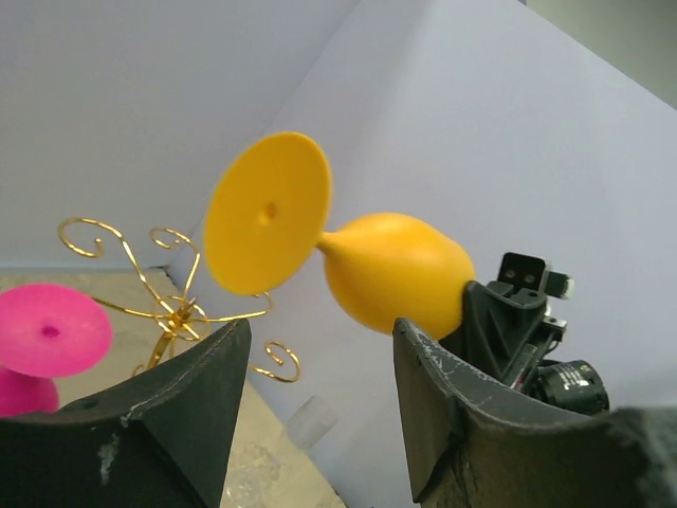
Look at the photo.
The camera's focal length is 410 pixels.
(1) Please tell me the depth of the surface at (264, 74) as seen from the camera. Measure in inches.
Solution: 32.6 in
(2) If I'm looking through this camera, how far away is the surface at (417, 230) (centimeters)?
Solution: 25.4 cm
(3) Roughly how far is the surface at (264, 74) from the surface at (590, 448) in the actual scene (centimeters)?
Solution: 89.8 cm
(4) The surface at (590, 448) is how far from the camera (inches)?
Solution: 1.5 in
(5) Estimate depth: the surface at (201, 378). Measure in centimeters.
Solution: 9.5 cm
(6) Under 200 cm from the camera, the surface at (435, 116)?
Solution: yep
